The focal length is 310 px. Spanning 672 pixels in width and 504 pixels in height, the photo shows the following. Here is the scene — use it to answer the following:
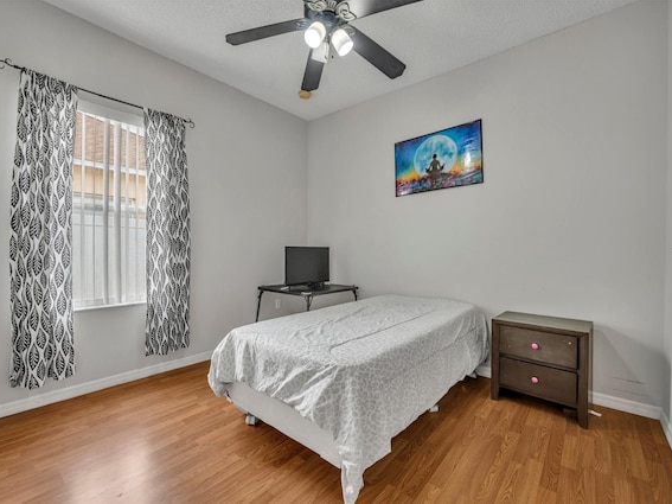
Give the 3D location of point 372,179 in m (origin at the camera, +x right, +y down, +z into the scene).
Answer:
(0.43, -0.84, 3.61)

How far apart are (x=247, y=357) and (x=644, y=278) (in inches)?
106

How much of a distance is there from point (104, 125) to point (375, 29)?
2313mm

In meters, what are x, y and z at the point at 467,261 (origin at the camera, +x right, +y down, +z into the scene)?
(1.23, 0.09, 2.90)

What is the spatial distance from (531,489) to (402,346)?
846 mm

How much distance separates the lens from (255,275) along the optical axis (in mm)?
3661

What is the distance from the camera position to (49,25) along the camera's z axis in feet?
7.36

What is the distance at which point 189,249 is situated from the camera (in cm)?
295

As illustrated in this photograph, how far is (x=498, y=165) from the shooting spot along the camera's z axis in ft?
8.90

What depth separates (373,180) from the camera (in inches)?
142

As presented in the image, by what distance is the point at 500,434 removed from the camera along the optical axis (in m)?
1.91

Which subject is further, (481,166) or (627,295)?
(481,166)

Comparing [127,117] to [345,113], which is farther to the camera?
[345,113]

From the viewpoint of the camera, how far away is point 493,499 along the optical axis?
55.0 inches

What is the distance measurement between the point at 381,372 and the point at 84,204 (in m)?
2.55

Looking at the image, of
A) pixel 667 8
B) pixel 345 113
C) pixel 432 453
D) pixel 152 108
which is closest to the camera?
pixel 432 453

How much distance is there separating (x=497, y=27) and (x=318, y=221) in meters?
2.67

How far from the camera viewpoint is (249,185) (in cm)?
358

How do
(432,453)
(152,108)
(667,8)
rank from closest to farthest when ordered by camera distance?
(432,453) → (667,8) → (152,108)

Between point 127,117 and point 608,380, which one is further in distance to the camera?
point 127,117

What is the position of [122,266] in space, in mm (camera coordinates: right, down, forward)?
(-1817, 120, 2661)

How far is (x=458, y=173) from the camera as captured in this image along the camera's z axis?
9.64 ft

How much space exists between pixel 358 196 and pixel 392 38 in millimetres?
1624
